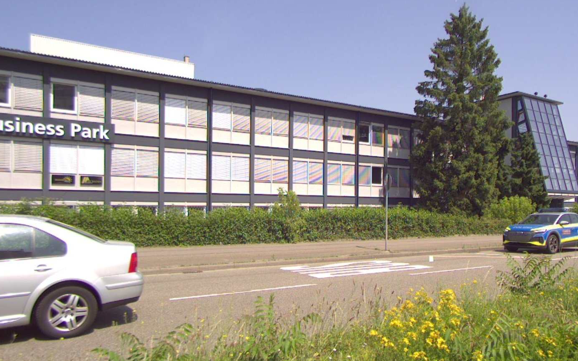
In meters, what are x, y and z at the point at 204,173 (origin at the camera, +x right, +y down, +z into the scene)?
(-5.94, -0.43, 29.59)

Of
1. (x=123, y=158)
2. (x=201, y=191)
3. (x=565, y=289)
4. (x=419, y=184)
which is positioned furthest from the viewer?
(x=419, y=184)

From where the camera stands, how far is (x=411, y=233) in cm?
2120

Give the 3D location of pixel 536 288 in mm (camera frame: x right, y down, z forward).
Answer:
(3186, 1337, 5034)

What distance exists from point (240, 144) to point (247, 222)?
14536mm

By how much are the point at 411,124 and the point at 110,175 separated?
2647 centimetres

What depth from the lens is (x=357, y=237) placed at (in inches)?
734

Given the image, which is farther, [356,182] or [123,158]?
[356,182]

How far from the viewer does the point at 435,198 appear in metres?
31.8

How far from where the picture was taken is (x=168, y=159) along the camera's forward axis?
93.6 ft

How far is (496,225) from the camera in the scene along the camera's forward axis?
2465cm

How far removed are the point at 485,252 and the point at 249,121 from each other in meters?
20.7

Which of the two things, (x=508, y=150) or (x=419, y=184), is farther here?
(x=508, y=150)

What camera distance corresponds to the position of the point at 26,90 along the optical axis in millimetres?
25005

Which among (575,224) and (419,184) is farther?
(419,184)

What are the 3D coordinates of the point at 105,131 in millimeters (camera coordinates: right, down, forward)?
(-11410, -2923, 26596)

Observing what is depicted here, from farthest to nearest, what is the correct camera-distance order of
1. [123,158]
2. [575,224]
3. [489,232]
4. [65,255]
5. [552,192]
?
[552,192] > [123,158] > [489,232] > [575,224] > [65,255]

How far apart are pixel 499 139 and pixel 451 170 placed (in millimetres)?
9638

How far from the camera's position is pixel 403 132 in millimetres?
38559

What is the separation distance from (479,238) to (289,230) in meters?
9.59

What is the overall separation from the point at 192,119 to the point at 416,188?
742 inches

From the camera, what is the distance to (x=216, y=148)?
29988 mm

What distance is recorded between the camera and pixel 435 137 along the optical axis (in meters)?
31.5
